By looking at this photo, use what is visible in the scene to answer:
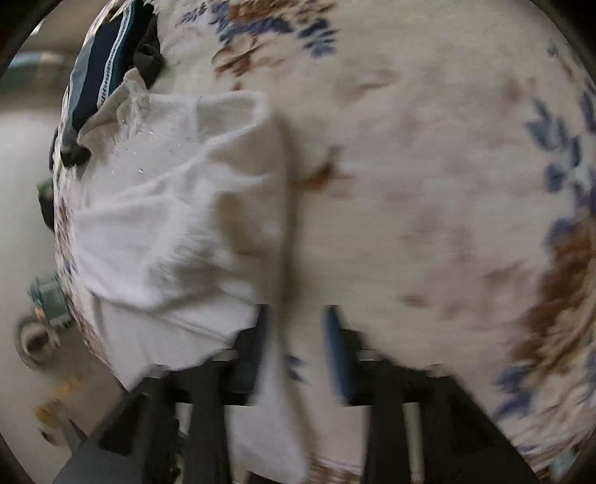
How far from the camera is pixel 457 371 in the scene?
0.433 ft

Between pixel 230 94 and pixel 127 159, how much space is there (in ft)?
0.566

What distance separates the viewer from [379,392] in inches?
2.24

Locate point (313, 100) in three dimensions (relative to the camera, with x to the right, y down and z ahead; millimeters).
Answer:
(12, -109, 138)

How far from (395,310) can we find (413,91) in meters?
0.153

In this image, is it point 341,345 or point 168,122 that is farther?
point 168,122

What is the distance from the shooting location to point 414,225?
13.2 cm

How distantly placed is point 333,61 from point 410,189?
4.39 inches

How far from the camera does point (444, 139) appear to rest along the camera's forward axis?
0.112m

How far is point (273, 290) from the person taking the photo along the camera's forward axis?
0.536ft

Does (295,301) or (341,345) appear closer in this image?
(341,345)

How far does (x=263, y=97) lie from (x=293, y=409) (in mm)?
267

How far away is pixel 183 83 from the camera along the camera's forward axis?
17.7 cm

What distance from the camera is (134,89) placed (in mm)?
172

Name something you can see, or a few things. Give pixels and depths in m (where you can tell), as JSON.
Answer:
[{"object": "floral bed cover", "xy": [447, 185], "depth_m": 0.118}, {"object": "folded dark blue striped garment", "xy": [100, 70]}]

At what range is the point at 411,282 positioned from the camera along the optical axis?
0.455 feet

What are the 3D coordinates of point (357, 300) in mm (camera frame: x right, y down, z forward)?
(43, 33, 154)

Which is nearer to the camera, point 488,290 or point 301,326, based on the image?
point 488,290
